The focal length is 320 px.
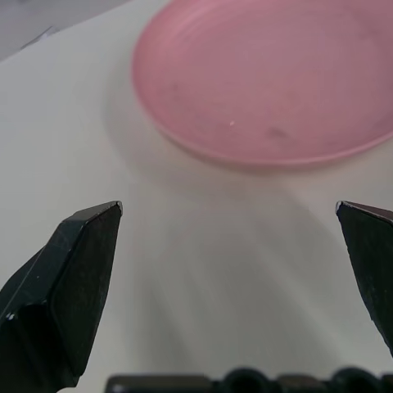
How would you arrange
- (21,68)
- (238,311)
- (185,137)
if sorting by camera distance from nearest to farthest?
(238,311) → (185,137) → (21,68)

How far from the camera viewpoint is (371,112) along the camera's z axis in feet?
0.60

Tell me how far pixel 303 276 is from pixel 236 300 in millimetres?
32

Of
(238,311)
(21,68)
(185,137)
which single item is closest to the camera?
(238,311)

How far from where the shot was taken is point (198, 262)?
160mm

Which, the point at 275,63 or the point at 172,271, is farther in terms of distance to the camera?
the point at 275,63

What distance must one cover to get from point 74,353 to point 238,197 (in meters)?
0.12

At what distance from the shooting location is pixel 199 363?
137mm

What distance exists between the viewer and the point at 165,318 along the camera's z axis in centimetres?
14.8

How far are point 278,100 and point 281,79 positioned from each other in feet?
0.06

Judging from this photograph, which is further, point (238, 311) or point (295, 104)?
point (295, 104)

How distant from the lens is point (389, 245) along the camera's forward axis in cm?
7.5

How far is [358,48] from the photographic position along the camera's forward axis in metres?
0.21

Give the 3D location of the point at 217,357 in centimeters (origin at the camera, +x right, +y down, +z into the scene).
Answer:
(0.9, 6.9, 13.7)

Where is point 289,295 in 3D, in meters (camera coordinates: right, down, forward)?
(0.042, 0.045, 0.143)

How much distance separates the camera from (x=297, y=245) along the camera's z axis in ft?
0.51

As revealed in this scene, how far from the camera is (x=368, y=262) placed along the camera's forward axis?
0.08 m

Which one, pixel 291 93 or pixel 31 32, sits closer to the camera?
pixel 291 93

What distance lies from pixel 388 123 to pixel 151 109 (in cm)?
14.2

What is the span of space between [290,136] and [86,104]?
0.15 metres

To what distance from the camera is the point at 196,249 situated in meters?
0.16

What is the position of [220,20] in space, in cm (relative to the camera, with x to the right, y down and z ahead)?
(1.8, -13.8, 25.1)

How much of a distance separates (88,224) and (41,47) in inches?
10.89
